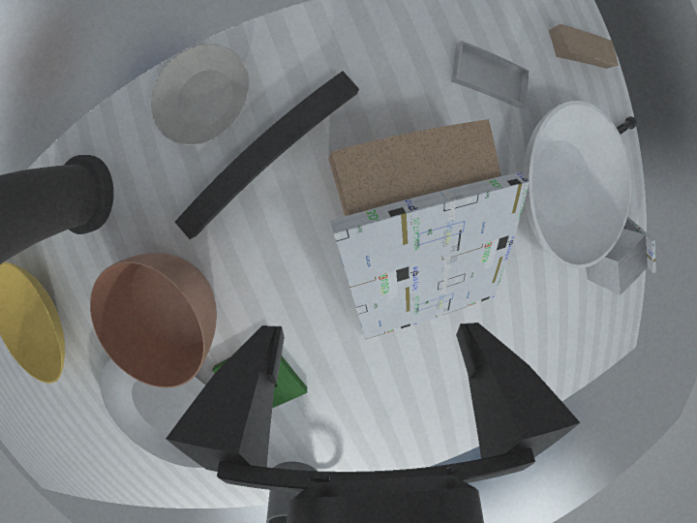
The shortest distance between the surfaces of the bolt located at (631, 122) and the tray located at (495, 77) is 16.5 cm.
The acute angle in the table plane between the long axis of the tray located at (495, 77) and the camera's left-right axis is 10°.
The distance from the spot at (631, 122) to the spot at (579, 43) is 14.9 cm.
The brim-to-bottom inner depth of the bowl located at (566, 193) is 4.4 cm.
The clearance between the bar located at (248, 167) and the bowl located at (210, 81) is 2.5 cm.
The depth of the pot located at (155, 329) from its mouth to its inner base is 6.6 cm.
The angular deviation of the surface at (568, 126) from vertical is 53°.
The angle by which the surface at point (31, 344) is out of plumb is 52°.
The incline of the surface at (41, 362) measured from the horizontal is 48°.
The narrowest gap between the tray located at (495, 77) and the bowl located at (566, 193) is 2.5 cm.
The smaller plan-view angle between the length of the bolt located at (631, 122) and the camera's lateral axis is 30°.
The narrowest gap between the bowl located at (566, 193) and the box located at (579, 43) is 7.5 cm.
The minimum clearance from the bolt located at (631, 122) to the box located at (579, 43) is 7.7 cm.
